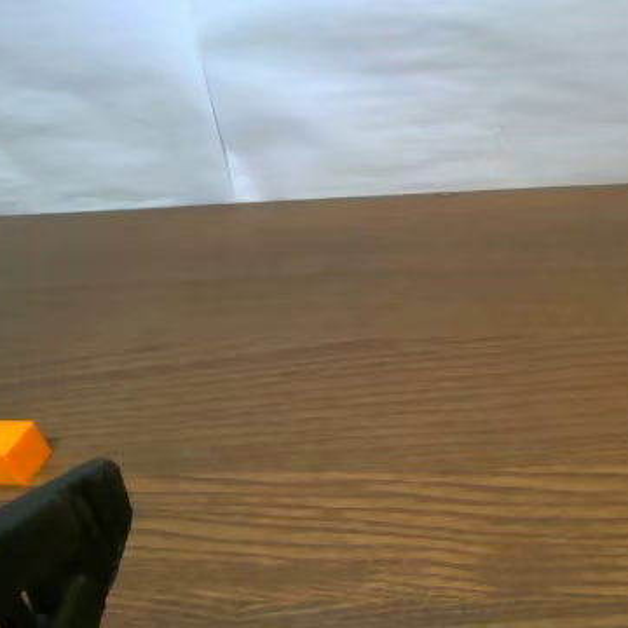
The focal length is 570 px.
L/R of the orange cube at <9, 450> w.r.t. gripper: left
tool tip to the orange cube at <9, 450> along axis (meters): 0.171
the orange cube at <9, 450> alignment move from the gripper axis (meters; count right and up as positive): [-0.226, -0.145]
